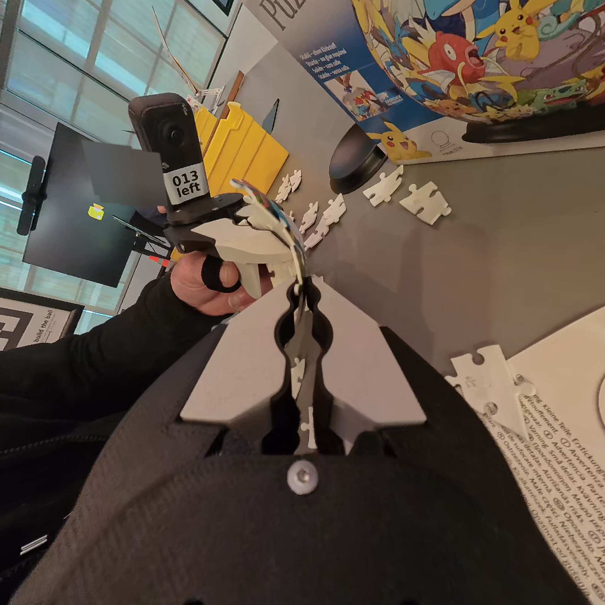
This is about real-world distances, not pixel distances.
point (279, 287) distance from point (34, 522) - 12.2 inches.
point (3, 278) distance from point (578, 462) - 227.7 inches.
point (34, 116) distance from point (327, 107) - 197.3 inches.
